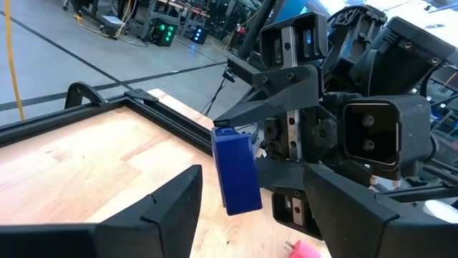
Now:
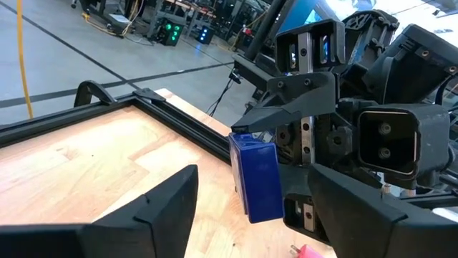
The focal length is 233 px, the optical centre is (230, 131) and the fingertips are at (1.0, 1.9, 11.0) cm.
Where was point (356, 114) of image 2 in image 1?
[341, 107]
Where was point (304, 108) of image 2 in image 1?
[288, 102]
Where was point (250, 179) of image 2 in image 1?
[226, 171]
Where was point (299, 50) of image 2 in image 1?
[283, 44]
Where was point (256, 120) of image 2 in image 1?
[238, 114]
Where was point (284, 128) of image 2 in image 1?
[271, 123]
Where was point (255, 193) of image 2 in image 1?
[232, 184]
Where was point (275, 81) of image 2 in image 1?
[260, 76]
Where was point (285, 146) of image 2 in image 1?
[274, 141]
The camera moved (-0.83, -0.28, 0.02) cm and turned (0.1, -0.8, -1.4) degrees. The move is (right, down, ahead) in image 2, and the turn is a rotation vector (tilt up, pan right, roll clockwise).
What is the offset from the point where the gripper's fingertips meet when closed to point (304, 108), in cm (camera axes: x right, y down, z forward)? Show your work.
In image 1: (288, 102)
Lens distortion: small
Corrected for the turn = (288, 102) rotated by (-0.1, 0.8, 1.4) degrees = (292, 104)
Shift in x = 292 − 304 = -12 px
Pixels from centre = 292 − 230 = 62 px
Depth = (focal length × move right − pixels from centre × move ahead) / shift = (233 × (-0.83) − 62 × 0.02) / (-12) = (-193.39 − 1.24) / (-12) = -194.63 / (-12) = 16.2 cm
Right of the camera = (x − centre x) × depth / focal length = (304 − 230) × 16.2 / 233 = 5.1 cm
Down from the camera = (y − centre y) × depth / focal length = (108 − 131) × 16.2 / 233 = -1.6 cm
From the fingertips = (right, down, depth) − fingertips = (5.1, -1.6, 16.2) − (1.0, 1.9, 11.0) = (4.1, -3.5, 5.2) cm
Is that point where the fingertips would close? no
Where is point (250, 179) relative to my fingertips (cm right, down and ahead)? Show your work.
In image 1: (226, 171)
Lens distortion: small
Corrected for the turn = (226, 171) rotated by (-0.1, 0.8, 1.4) degrees = (228, 171)
Shift in x = 228 − 250 = -22 px
Pixels from centre = 228 − 230 = -2 px
Depth = (focal length × move right − pixels from centre × move ahead) / shift = (233 × (-0.83) − (-2) × 0.02) / (-22) = (-193.39 − (-0.04)) / (-22) = -193.35 / (-22) = 8.8 cm
Right of the camera = (x − centre x) × depth / focal length = (250 − 230) × 8.8 / 233 = 0.8 cm
Down from the camera = (y − centre y) × depth / focal length = (179 − 131) × 8.8 / 233 = 1.8 cm
From the fingertips = (right, down, depth) − fingertips = (0.8, 1.8, 8.8) − (1.0, 1.9, 11.0) = (-0.2, -0.1, -2.2) cm
Is that point where the fingertips would close? yes
